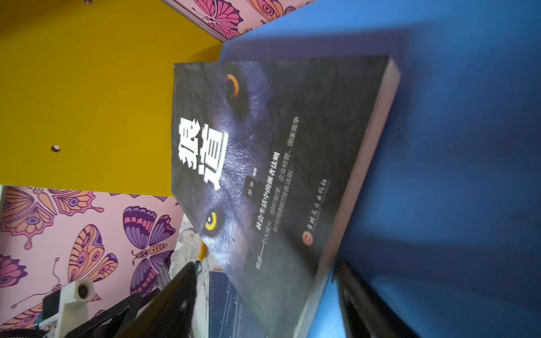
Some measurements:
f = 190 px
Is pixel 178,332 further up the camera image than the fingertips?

No.

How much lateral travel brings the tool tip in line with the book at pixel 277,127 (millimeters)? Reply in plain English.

8 millimetres to the right to line up with the book at pixel 277,127.

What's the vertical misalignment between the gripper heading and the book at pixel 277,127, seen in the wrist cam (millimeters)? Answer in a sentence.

Nudge it 58 millimetres up.

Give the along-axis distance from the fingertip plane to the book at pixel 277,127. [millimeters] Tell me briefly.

The book at pixel 277,127: 40 millimetres.

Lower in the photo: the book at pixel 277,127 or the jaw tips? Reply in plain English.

The jaw tips are lower in the photo.

